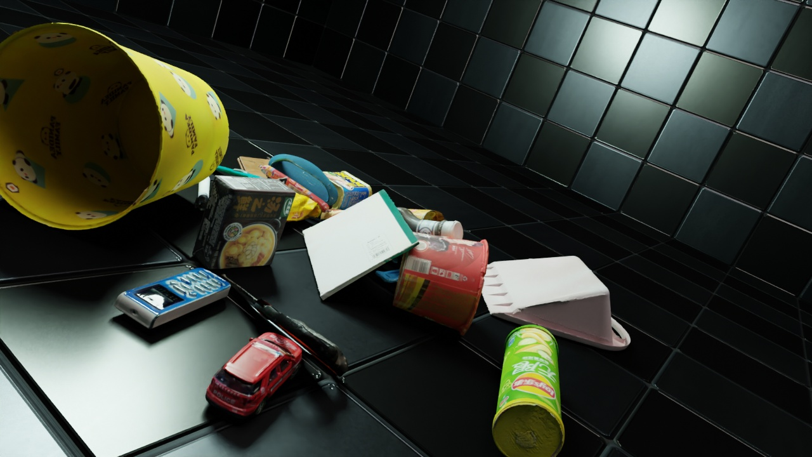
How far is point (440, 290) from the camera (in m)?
0.77
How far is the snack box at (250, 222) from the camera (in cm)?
76.5
